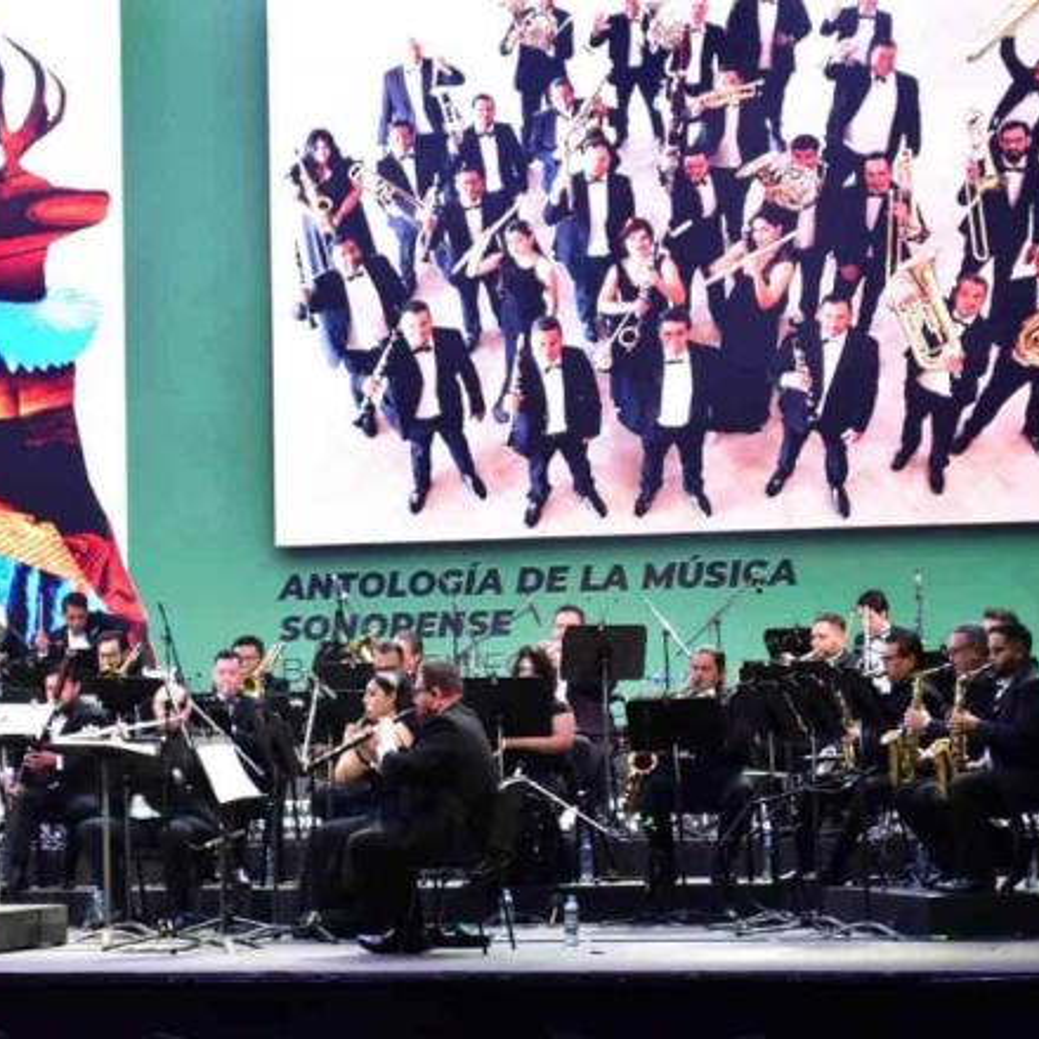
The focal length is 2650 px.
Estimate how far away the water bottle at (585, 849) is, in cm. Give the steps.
Opposite edges: (583, 824), (587, 883)
Real size ≈ 36.8 cm
Size in pixels = √((587 - 583)² + (883 - 824)²) = 59 px
Distance from the camera = focal length · real size / size in pixels = 2650 · 36.8 / 59 = 1652.9 cm
